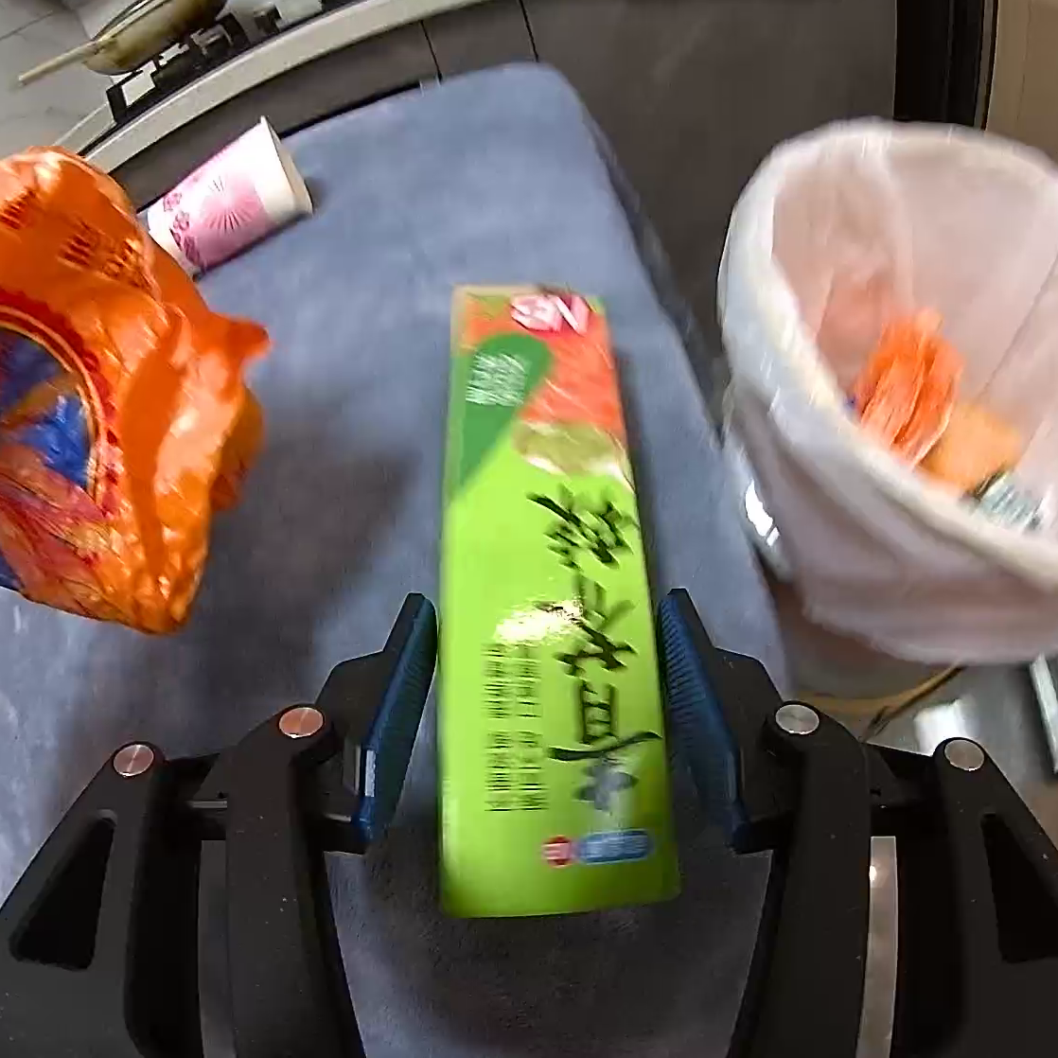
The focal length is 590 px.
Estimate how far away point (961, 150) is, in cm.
22.0
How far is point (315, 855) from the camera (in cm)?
5.4
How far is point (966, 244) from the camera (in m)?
0.259
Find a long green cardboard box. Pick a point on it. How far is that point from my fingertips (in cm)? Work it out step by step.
Where the fingertips would meet: at (549, 627), depth ≈ 12.9 cm
Long green cardboard box: at (551, 585), depth ≈ 10.3 cm
Forward = object depth - fingertip depth = 10.3 - 12.9 = -2.6 cm
Right of the fingertips ≈ 0.0 cm
Down from the fingertips ≈ -1.5 cm
Straight-line distance = sqrt(forward^2 + right^2 + down^2) = sqrt((-2.6)^2 + 0.0^2 + (-1.5)^2) = 3.0 cm
